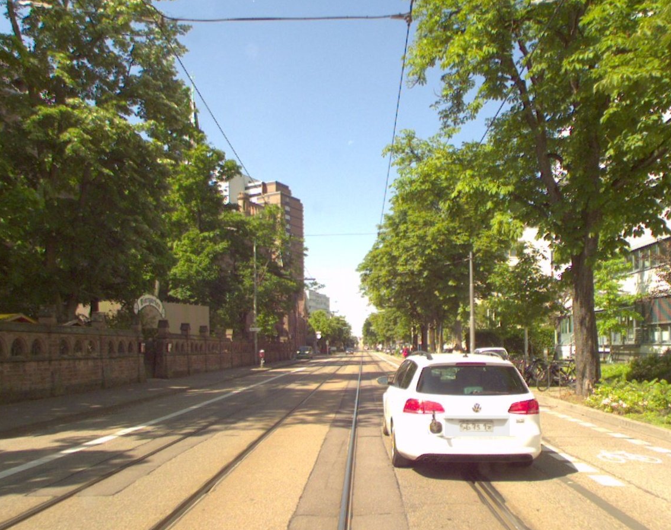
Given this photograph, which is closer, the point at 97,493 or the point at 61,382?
the point at 97,493

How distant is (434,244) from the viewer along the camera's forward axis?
34.4 meters

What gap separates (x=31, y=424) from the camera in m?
12.6

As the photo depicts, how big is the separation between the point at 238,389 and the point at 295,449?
15397mm

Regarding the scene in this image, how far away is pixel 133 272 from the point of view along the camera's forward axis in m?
29.9

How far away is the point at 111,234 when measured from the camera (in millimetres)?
24373

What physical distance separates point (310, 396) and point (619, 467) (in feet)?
40.6

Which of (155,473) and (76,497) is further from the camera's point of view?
(155,473)

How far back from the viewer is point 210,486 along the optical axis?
247 inches

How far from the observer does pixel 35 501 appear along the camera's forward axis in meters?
5.89

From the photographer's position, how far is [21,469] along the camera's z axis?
25.4 ft

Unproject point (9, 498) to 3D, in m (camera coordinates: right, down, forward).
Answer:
(-3.48, 2.46, 5.94)

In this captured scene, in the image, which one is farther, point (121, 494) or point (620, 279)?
point (620, 279)

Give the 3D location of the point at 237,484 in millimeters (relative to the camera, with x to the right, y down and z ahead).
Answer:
(-1119, 2468, 6292)

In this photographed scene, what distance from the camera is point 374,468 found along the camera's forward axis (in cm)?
688

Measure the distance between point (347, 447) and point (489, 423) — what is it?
3258mm

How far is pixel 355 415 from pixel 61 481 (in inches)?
285

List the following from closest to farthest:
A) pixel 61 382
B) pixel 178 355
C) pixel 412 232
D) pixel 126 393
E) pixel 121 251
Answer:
1. pixel 61 382
2. pixel 126 393
3. pixel 121 251
4. pixel 178 355
5. pixel 412 232

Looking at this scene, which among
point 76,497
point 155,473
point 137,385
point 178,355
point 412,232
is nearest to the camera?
point 76,497

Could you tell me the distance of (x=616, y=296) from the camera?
3197 centimetres

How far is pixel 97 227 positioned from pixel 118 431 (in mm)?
14806

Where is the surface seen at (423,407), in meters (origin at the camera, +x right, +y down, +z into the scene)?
(0.99, 1.60, 6.34)

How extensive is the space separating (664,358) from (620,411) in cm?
1029
